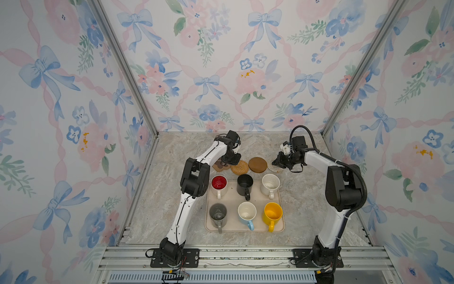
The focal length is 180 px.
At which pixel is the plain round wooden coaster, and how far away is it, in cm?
(257, 165), 105.9 cm
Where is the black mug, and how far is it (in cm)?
(244, 183), 96.3 cm
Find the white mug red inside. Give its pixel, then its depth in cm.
(219, 184), 95.3 cm
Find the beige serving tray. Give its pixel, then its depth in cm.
(231, 200), 92.4 cm
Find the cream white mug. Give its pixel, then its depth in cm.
(271, 184), 96.1 cm
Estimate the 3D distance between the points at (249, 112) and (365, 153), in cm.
66.9
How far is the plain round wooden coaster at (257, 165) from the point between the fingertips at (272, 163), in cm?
9.9
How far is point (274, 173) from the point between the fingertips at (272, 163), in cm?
6.8
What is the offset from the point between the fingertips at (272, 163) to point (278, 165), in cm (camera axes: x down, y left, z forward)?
0.4, -1.2, -7.9
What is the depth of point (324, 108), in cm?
111.3
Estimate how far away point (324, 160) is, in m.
0.634
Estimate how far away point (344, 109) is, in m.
1.062
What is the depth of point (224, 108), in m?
1.114
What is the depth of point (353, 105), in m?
0.984
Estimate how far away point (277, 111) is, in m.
1.139
